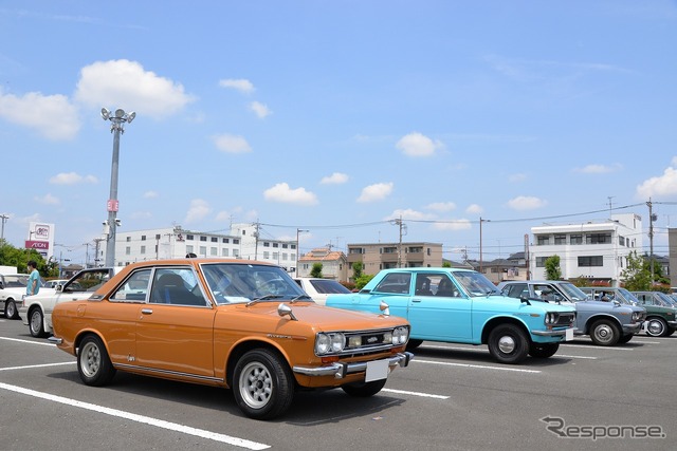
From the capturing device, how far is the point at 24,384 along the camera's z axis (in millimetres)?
7711

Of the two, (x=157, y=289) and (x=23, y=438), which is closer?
(x=23, y=438)

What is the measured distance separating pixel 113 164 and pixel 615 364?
17.8m

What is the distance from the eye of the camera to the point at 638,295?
20.1 meters

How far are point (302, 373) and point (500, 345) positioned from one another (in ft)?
19.1

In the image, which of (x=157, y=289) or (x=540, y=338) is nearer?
(x=157, y=289)

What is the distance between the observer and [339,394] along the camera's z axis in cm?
727

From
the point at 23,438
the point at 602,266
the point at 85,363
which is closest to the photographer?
the point at 23,438

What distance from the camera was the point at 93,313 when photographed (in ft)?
24.8

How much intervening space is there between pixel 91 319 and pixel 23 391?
111cm

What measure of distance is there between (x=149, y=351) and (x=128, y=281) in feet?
3.58

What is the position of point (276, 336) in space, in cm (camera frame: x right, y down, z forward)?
(-59, 106, 584)

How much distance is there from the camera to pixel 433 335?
11008mm

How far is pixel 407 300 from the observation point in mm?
11406

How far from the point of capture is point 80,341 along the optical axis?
25.6ft

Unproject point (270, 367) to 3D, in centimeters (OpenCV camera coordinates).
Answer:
(-65, 135, 580)

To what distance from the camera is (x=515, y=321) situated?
10531 mm

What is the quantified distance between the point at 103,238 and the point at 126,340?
1603cm

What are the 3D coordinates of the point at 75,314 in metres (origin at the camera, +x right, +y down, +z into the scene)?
(-3.36, 1.14, 7.82)

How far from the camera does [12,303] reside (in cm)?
1983

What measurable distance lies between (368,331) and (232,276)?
1.78m

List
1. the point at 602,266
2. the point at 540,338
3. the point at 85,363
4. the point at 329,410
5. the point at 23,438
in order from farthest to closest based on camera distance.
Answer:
1. the point at 602,266
2. the point at 540,338
3. the point at 85,363
4. the point at 329,410
5. the point at 23,438

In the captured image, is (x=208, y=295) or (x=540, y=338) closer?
(x=208, y=295)
